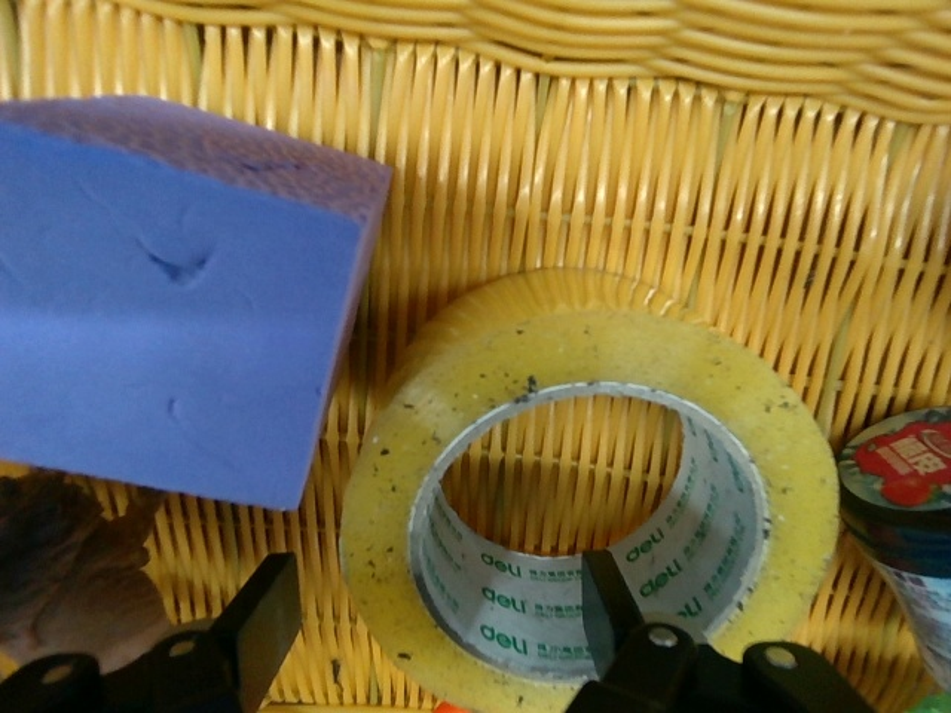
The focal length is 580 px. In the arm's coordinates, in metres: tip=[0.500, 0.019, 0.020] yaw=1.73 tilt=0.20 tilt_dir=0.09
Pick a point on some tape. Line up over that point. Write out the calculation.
Tape: at (477, 617)
Where the gripper would land: (440, 568)
Gap right in the picture: about 0.011 m
Gap up in the picture: about -0.007 m
Picture right, in the arm's axes = (cos(yaw), sin(yaw)) = (cos(1.73), sin(1.73)) = (-0.159, 0.987)
Picture up, in the arm's axes = (-sin(yaw), cos(yaw)) = (-0.987, -0.159)
Move = gap right * picture right + gap up * picture up = 0.011 * (-0.159, 0.987) + (-0.007) * (-0.987, -0.159) = (0.005, 0.012) m
New position = tip + move = (0.500, 0.019) + (0.005, 0.012) = (0.505, 0.031) m
Length of the move = sqrt(0.005^2 + 0.012^2) = 0.013 m
Lined up already (within 0.02 m)? 0.013 < 0.02, so yes
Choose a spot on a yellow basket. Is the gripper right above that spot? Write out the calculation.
Yellow basket: at (737, 155)
Where the gripper would land: (440, 568)
Gap right in the picture: about 0.077 m
Gap up in the picture: about 0.110 m
Picture right, in the arm's axes = (cos(yaw), sin(yaw)) = (cos(1.73), sin(1.73)) = (-0.159, 0.987)
Picture up, in the arm's axes = (-sin(yaw), cos(yaw)) = (-0.987, -0.159)
Move = gap right * picture right + gap up * picture up = 0.077 * (-0.159, 0.987) + 0.110 * (-0.987, -0.159) = (-0.121, 0.059) m
New position = tip + move = (0.500, 0.019) + (-0.121, 0.059) = (0.379, 0.078) m
Length of the move = sqrt((-0.121)^2 + 0.059^2) = 0.135 m
Lined up (within 0.02 m)? 0.135 >= 0.02, so no
